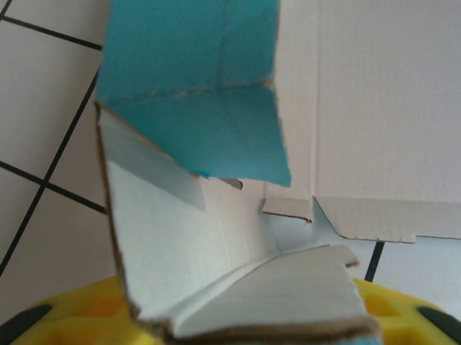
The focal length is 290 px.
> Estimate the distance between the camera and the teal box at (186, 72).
The camera is 5 centimetres from the teal box.
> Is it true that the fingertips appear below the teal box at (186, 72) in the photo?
Yes.
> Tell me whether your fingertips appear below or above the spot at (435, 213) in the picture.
In the picture, the fingertips are below the spot at (435, 213).
